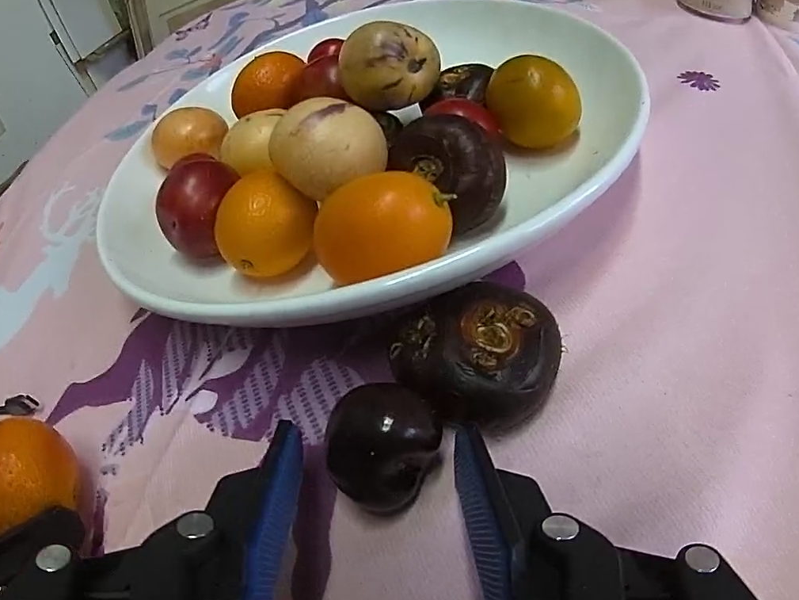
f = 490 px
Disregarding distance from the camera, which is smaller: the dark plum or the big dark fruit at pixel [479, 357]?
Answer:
the dark plum
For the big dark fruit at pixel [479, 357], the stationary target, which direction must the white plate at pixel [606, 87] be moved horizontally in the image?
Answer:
left
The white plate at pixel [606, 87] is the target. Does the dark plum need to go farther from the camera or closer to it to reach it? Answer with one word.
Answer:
farther
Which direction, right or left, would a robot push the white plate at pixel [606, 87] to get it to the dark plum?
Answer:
left
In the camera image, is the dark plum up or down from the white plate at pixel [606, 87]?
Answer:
down
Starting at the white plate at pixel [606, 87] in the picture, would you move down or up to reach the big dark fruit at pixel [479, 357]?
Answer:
down
